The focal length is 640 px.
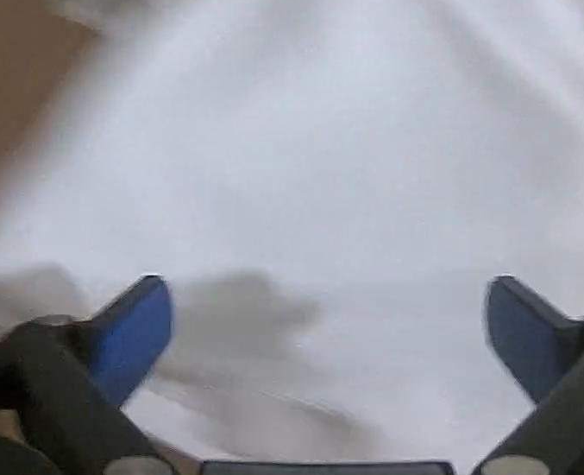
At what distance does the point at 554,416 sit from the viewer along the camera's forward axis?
0.246 ft

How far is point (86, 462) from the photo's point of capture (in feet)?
0.220

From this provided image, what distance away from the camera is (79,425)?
75 millimetres

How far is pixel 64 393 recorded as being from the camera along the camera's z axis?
8.3 centimetres
